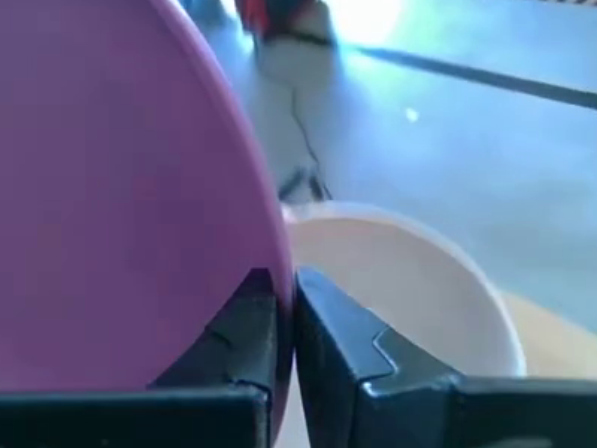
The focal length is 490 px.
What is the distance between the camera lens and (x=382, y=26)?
2224 millimetres

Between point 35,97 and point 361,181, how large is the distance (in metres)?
1.598

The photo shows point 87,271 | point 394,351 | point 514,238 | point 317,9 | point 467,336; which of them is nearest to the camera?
point 394,351

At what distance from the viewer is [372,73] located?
79.87 inches

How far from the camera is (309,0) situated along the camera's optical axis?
2.433m

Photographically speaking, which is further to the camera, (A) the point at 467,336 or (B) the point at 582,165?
(B) the point at 582,165

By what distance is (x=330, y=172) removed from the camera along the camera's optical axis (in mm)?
1736

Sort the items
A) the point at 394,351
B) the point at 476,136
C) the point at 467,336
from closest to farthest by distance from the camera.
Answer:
the point at 394,351 → the point at 467,336 → the point at 476,136

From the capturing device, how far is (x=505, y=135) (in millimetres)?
1679

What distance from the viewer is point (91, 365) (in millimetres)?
137

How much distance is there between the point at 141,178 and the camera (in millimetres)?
113

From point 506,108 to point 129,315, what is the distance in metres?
1.837

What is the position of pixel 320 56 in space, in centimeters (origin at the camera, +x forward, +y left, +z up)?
(218.3, -9.2, 75.6)

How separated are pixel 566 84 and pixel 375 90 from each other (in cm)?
64.8

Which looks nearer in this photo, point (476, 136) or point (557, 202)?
point (557, 202)

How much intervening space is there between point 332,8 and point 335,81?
589 millimetres

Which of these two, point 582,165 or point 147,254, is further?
point 582,165

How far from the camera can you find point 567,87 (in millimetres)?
1760

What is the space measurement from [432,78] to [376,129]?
33.3 cm

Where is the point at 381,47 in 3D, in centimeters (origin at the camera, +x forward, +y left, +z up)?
(212.8, -35.2, 76.7)

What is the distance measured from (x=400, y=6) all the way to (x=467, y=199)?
1.202 meters

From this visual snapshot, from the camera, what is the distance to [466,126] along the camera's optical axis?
5.705ft

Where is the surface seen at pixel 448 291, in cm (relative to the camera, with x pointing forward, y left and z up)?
(27.6, -8.0, -3.7)
